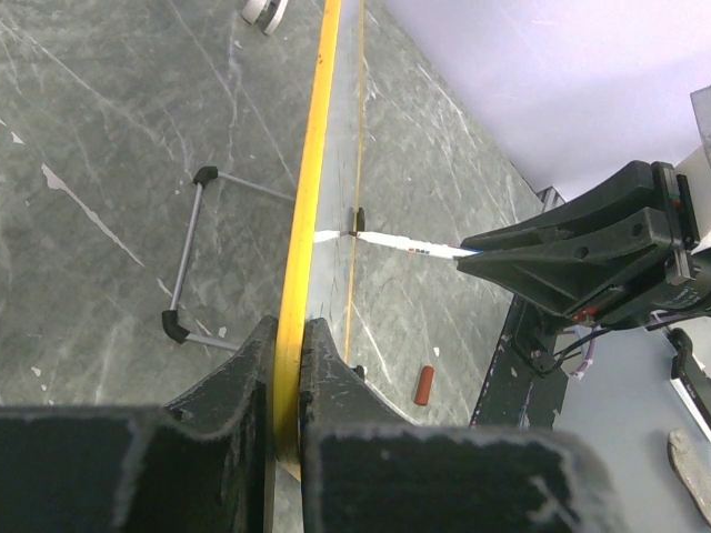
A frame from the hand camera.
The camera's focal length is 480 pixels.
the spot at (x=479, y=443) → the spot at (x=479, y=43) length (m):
0.85
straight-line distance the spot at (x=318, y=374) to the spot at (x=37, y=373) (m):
0.26
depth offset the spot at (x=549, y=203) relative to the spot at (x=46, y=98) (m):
0.51
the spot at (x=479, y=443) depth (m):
0.03
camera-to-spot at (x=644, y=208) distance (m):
0.27
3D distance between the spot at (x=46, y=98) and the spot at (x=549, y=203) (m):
0.75
